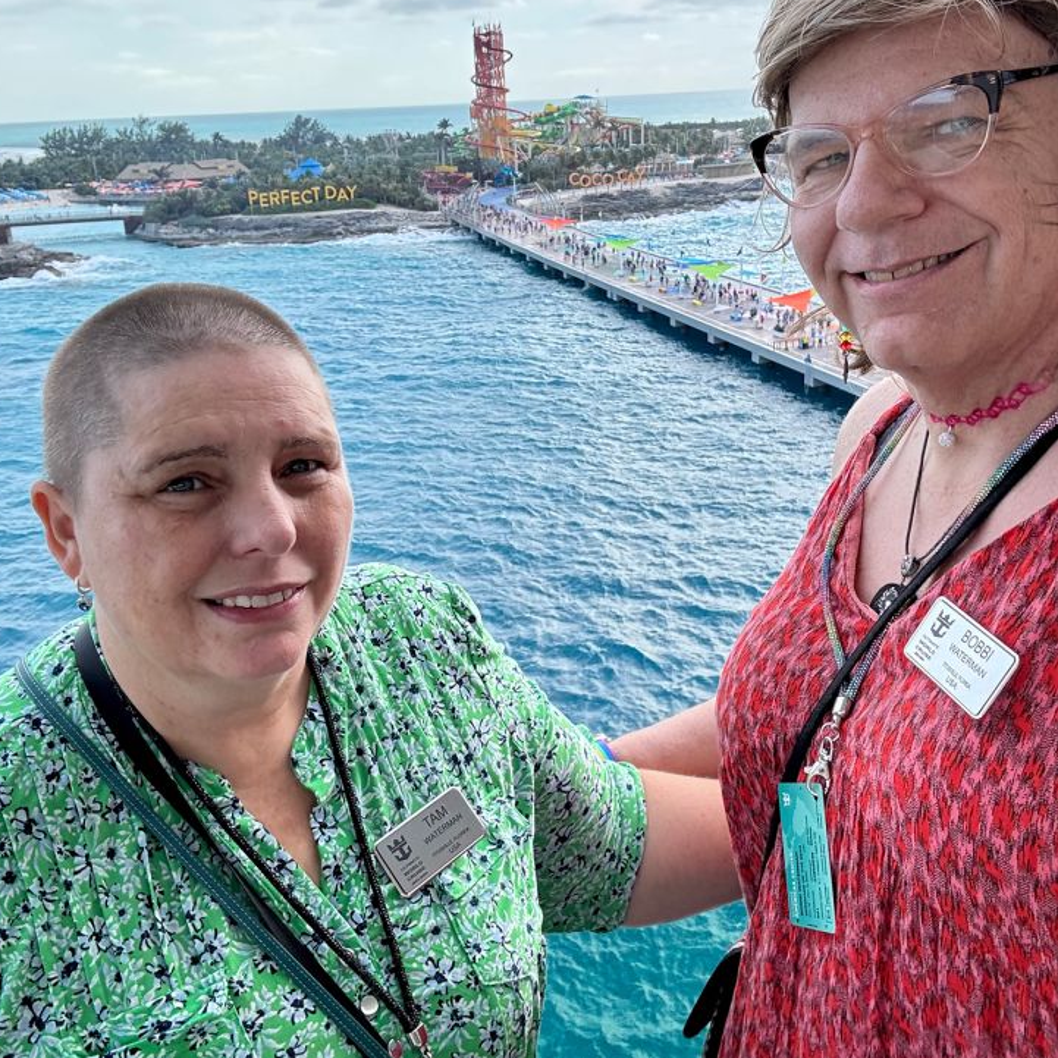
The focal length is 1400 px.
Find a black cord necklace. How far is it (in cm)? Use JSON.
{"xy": [907, 542], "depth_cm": 74.0}
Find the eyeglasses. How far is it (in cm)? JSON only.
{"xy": [901, 135], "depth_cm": 66.5}
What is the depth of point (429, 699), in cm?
78.7
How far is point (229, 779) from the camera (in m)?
0.713
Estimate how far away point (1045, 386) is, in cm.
67.5
